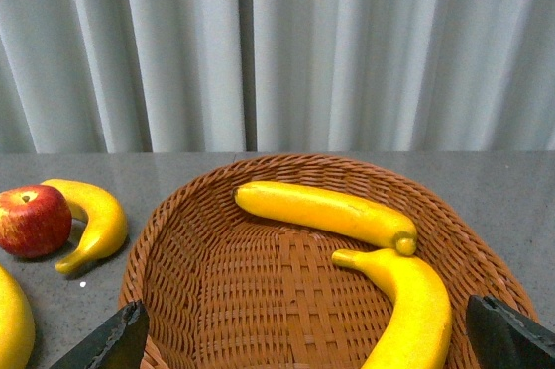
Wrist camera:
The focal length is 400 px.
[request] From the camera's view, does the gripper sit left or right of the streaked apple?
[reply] right
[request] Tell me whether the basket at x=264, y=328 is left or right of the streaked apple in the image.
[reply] right
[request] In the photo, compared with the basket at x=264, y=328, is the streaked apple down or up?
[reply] up
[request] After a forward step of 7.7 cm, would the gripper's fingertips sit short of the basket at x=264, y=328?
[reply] yes
